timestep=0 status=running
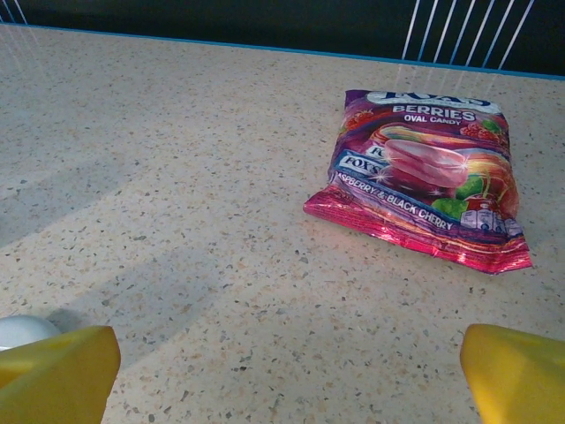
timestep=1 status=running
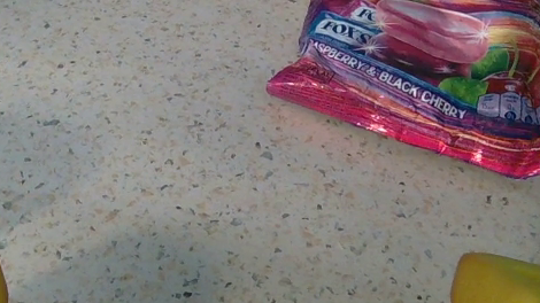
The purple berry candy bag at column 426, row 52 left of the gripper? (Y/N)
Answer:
N
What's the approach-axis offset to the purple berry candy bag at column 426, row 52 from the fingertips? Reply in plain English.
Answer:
12.5 cm ahead.
